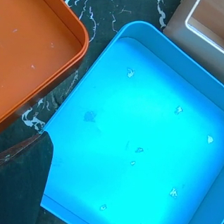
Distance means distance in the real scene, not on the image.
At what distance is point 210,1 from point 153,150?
165 millimetres

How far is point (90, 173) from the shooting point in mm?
314

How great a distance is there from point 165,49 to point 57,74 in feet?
0.36

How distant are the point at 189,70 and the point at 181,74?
0.074ft

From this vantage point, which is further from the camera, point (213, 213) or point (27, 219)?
point (213, 213)

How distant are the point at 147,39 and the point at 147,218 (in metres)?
0.19

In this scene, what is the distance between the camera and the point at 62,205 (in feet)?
1.01

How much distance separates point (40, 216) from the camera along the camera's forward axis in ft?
1.00

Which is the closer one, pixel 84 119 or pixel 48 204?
pixel 48 204

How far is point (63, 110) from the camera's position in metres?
0.31

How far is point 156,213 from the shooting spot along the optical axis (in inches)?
12.74

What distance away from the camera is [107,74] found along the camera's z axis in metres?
0.32

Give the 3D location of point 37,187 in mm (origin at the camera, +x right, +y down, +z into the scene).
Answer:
(-32, 33, 138)

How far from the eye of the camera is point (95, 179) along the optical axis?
1.034 ft

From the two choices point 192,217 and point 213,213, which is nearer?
point 213,213

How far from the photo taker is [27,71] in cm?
30.8

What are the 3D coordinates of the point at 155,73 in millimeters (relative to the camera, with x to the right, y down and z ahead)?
(49, -42, 331)
